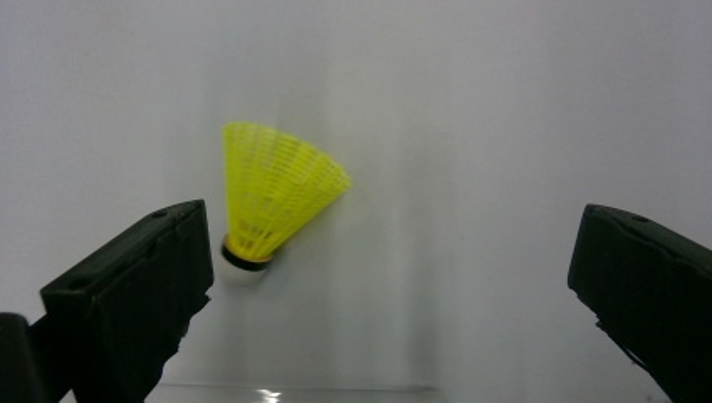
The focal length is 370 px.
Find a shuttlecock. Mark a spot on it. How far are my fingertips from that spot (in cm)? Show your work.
Where the fingertips would meet: pixel (387, 225), depth ≈ 11.4 cm
Shuttlecock: pixel (277, 193), depth ≈ 18.9 cm
Forward = object depth - fingertip depth = 18.9 - 11.4 = 7.5 cm
Right of the fingertips ≈ -5.0 cm
Down from the fingertips ≈ -1.2 cm
Distance = sqrt(forward^2 + right^2 + down^2) = sqrt(7.5^2 + (-5.0)^2 + (-1.2)^2) = 9.1 cm
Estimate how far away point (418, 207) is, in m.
0.196
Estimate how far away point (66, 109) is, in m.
0.223
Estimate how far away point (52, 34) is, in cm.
22.6
